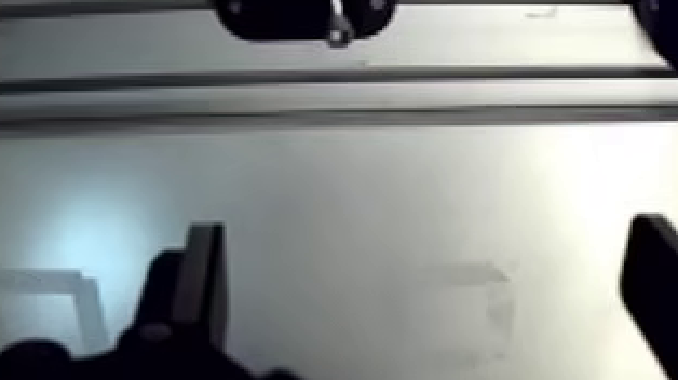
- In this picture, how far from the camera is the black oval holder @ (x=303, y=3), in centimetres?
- 46.7 cm.
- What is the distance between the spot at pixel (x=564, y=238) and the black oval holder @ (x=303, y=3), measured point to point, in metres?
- 0.253 m.
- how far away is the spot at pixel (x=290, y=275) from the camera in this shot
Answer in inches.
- 22.5 in.
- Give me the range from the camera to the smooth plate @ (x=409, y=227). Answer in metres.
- 0.558 m.
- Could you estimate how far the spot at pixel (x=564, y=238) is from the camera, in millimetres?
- 573 mm.
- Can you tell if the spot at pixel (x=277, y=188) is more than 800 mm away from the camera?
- No.
